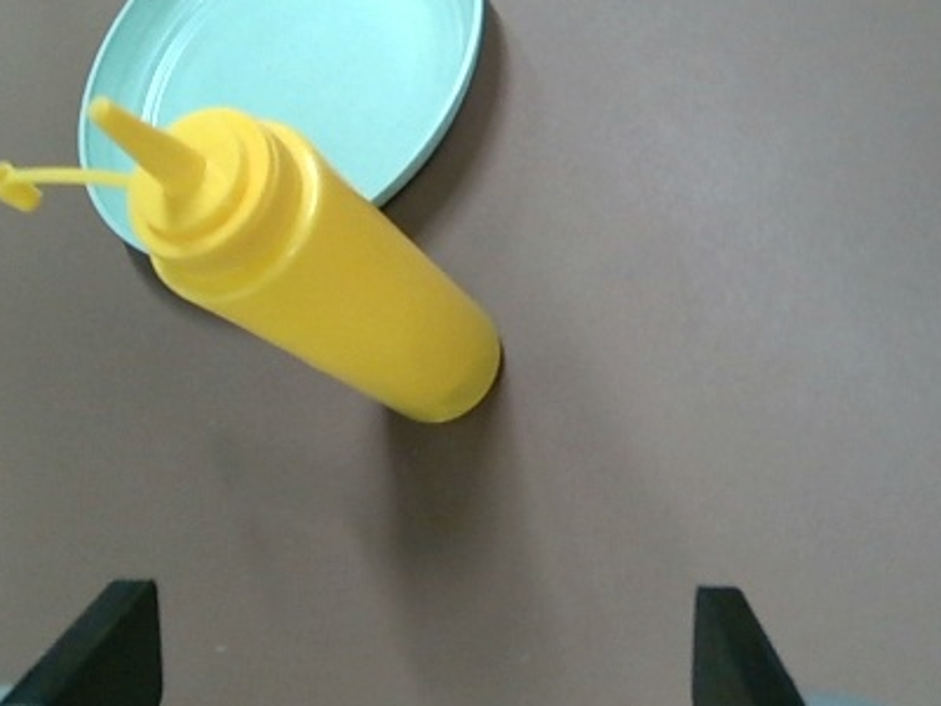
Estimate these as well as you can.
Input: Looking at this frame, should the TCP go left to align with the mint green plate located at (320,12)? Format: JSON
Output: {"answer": true}
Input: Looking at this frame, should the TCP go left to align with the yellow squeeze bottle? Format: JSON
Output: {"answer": true}
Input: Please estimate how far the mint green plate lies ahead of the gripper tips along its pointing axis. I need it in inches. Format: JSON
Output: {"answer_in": 10.7}
